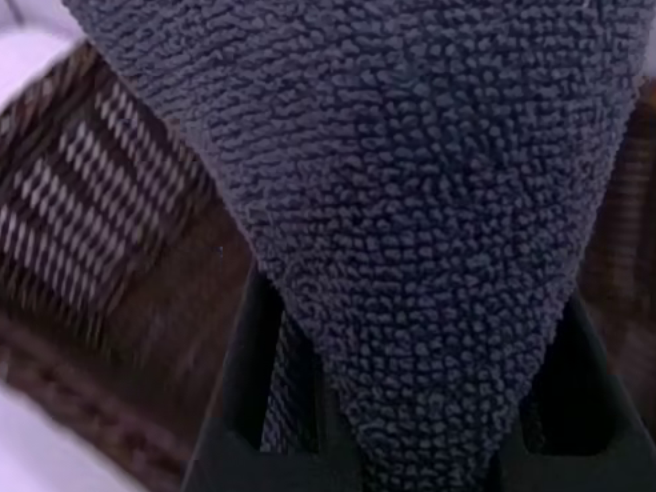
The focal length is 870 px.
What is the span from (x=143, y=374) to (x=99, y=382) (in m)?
0.100

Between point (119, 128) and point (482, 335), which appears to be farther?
point (119, 128)

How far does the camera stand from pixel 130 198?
38.4cm

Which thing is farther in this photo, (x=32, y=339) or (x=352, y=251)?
(x=32, y=339)

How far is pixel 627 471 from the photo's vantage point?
7.8cm

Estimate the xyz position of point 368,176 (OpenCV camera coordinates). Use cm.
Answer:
(0.3, -0.6, 7.3)

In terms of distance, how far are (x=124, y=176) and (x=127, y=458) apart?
169 millimetres

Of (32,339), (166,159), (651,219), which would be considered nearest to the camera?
(32,339)

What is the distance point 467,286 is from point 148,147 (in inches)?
12.92

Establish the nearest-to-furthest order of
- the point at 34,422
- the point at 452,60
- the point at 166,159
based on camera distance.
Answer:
the point at 452,60 < the point at 34,422 < the point at 166,159

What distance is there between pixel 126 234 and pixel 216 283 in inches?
1.84

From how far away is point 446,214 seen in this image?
0.073 metres

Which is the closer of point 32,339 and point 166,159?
point 32,339

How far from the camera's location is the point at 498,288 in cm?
7.5

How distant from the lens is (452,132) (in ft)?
0.232

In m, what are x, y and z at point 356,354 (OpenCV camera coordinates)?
(0.003, 0.010, 0.079)

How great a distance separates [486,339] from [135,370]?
300mm

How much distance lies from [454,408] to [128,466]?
0.594 feet

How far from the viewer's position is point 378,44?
0.069 meters

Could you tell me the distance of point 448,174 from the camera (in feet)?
0.235

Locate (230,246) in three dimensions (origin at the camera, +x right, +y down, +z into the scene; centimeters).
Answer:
(-4.5, 0.0, 39.4)

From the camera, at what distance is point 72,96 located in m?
0.350

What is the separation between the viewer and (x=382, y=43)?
6.9 cm
